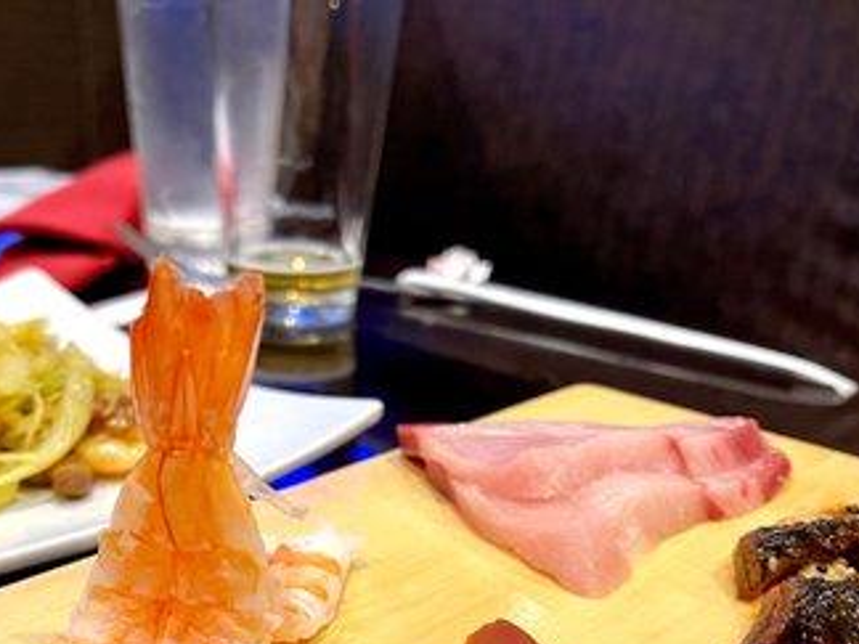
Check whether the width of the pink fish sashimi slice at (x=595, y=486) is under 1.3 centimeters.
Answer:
No
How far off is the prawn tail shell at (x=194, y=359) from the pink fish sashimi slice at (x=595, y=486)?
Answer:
Roughly 9.4 centimeters
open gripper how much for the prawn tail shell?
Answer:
Roughly 1.6 centimeters
